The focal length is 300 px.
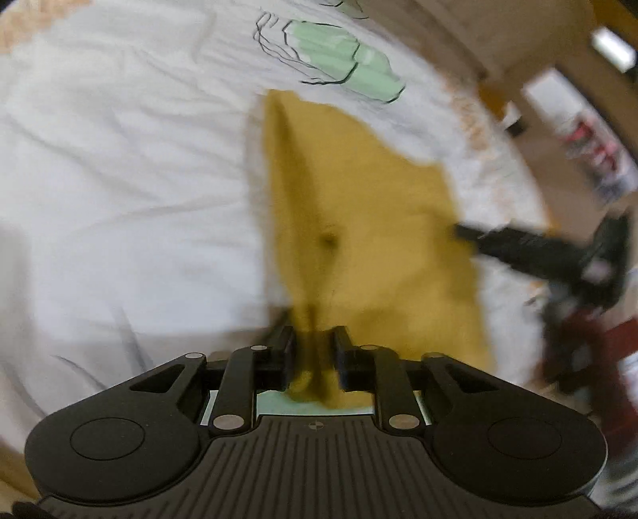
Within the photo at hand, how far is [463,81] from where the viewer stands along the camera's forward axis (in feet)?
2.94

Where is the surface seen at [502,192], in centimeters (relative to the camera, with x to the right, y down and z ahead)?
(41.9, -17.0, 55.6)

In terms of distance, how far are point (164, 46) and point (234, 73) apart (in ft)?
0.25

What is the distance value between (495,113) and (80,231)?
59.53 inches

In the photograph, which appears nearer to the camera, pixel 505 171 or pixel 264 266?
pixel 264 266

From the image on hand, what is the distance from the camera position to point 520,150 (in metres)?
1.00

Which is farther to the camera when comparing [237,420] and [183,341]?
[183,341]

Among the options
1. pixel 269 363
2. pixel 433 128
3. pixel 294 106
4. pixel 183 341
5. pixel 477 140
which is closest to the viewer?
pixel 269 363

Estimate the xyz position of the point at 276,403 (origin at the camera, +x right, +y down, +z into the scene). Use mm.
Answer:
(-18, 63, 129)

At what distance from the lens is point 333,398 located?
0.14 meters

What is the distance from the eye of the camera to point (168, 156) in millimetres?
154

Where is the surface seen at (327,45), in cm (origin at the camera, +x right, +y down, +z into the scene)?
(2.0, -36.2, 38.4)

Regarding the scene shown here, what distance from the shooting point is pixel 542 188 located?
0.91 m

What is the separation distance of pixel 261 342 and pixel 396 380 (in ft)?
0.26

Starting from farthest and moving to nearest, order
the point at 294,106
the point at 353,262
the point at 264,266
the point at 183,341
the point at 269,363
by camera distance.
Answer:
the point at 294,106 > the point at 353,262 > the point at 264,266 > the point at 183,341 > the point at 269,363

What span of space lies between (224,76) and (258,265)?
18.6 centimetres

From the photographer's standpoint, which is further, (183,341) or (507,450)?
(183,341)

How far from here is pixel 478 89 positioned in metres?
1.04

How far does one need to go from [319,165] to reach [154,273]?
140mm

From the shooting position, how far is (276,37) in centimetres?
31.6

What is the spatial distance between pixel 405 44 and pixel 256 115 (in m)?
0.87

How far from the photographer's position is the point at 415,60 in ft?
2.17

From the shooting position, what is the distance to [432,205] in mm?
267
